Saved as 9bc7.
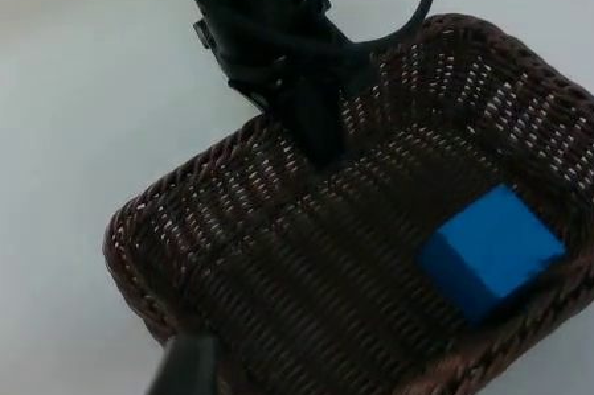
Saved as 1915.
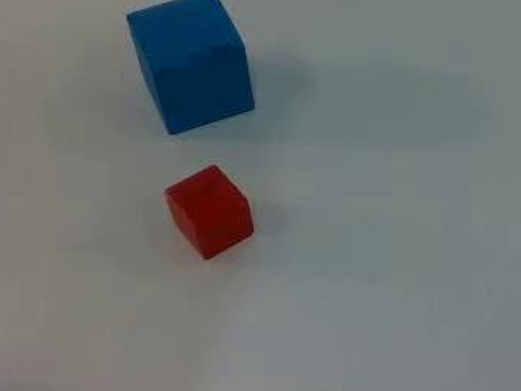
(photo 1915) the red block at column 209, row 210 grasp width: 36mm
